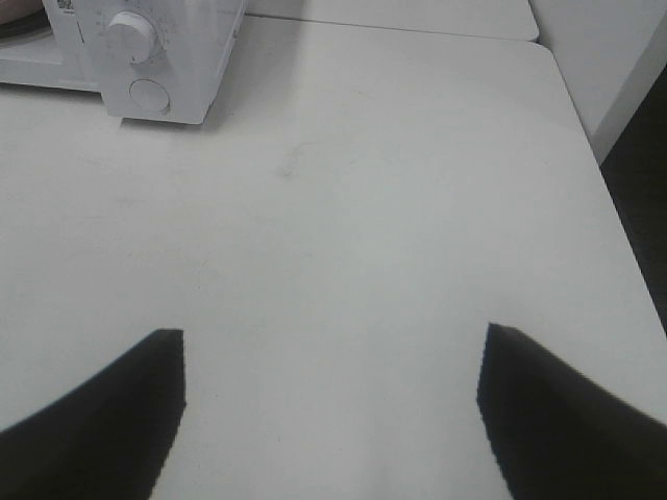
Please tell me the depth of the point at [270, 239] as seen from the camera. Answer in cm. Roughly is fine. -> ~45 centimetres
Which has more distance from the camera: the knob at pixel [130, 38] or the point at [579, 203]? -> The point at [579, 203]
Looking at this photo, what's the depth of the round button at pixel [149, 96] in cm? Roughly is fine. -> ~49 centimetres
From where this photo was taken, how far away is the point at [418, 140] in cm? Roughly is fine. -> ~55 centimetres
Work out which of the point at [564, 433] and the point at [231, 184] is closer to the camera. -> The point at [564, 433]
Need depth of the point at [570, 416] from the camera. Answer in cm. Roughly is fine. -> ~8 centimetres
